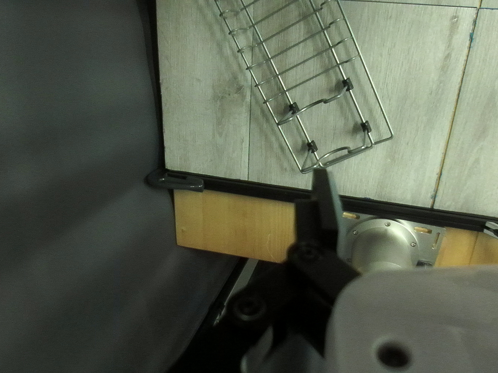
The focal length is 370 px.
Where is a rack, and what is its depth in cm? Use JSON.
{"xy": [293, 41], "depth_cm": 55.6}
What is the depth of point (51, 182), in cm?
44.1
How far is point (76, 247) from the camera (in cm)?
48.0
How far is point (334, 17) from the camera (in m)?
0.533
